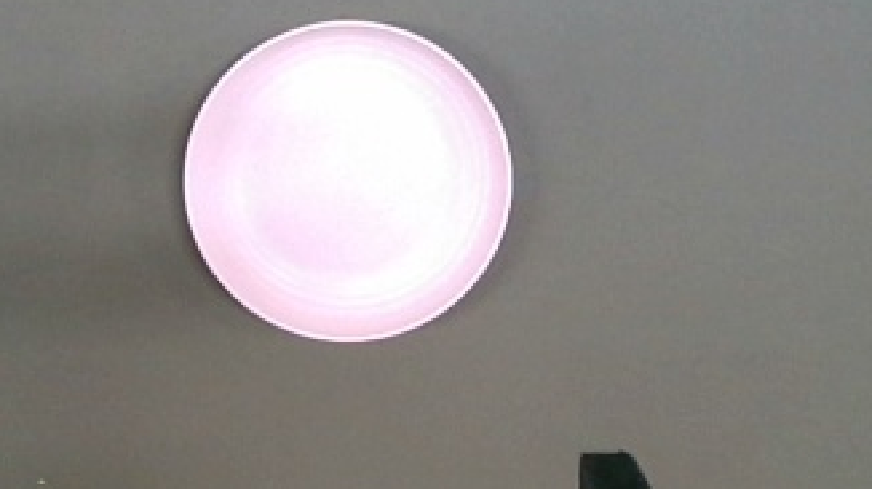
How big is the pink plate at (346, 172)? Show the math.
Real size ≈ 19.4 cm
Edge pixels: (185, 181), (509, 181)
Size in the image = 509 - 185 = 324 px
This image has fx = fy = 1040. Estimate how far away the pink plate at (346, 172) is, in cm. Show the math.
Distance from the camera = focal length · real size / size in the image = 1040 · 19.4 / 324 = 62.3 cm
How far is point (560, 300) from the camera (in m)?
0.652
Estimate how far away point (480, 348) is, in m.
0.656
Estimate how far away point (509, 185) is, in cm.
61.9
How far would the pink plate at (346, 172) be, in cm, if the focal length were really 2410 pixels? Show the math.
Distance from the camera = focal length · real size / size in the image = 2410 · 19.4 / 324 = 144.3 cm
